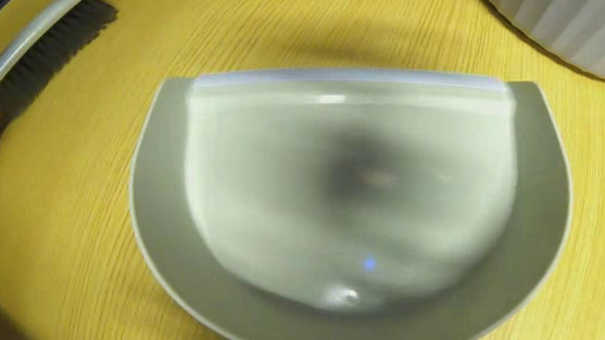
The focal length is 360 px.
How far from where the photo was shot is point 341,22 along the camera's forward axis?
250 mm

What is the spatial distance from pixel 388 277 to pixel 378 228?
0.090 feet

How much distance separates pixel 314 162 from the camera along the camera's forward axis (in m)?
0.176

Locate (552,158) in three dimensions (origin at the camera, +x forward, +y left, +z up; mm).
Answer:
(134, -117, 10)

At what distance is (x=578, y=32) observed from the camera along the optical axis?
0.159 meters

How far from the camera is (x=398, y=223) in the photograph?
0.161 meters

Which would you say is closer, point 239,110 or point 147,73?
point 239,110

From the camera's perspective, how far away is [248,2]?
271 millimetres

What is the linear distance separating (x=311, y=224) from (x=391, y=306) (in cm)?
6.0

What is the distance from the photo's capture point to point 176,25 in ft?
0.896

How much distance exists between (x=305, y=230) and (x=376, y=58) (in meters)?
0.146

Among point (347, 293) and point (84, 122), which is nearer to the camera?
point (347, 293)

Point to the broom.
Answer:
(34, 48)

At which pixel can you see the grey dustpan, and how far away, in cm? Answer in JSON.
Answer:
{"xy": [349, 205], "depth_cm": 16.8}

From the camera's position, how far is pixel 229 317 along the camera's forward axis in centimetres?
13.5

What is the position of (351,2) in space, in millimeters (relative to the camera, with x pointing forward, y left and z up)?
(259, -35, 160)

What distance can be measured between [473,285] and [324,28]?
0.224 metres

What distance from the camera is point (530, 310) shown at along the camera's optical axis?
0.152m

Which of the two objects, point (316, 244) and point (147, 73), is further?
point (147, 73)
